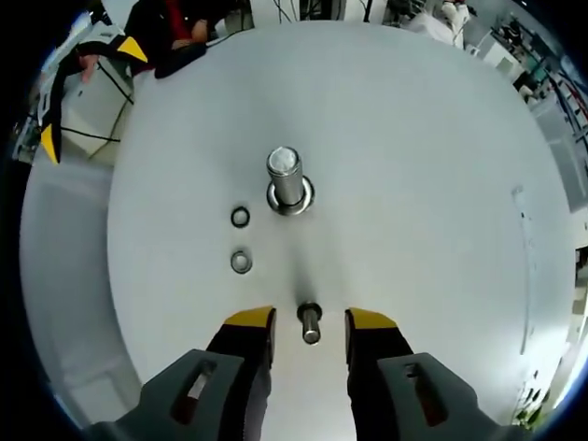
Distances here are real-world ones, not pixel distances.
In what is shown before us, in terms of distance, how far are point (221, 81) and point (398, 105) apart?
23.0 centimetres

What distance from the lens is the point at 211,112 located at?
195 millimetres

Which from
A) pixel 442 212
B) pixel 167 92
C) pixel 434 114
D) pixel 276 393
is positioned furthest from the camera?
pixel 167 92

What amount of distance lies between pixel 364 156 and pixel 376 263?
0.098 metres

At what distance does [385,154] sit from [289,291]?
0.153 metres

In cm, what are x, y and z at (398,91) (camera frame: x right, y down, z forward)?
(13.2, -16.9, 19.1)

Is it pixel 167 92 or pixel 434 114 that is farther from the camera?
pixel 167 92

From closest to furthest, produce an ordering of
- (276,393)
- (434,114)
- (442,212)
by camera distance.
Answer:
(276,393), (442,212), (434,114)

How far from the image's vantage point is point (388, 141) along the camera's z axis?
6.83 inches

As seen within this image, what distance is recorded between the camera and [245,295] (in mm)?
151

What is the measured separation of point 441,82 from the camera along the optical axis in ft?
0.650

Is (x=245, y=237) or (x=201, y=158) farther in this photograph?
(x=201, y=158)

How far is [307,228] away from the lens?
0.523 feet

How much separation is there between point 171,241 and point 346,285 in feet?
0.540

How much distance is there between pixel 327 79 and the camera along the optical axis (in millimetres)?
197

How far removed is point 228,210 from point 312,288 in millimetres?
96

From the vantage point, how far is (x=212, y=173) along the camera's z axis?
0.579ft

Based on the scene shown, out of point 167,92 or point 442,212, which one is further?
point 167,92

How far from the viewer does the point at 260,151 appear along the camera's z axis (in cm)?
17.8

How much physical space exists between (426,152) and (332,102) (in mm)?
116

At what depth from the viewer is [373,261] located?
150mm

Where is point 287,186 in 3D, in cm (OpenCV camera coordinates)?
(-0.4, -2.0, 11.6)

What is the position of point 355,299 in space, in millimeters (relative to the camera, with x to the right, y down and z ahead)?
(49, 63, 145)
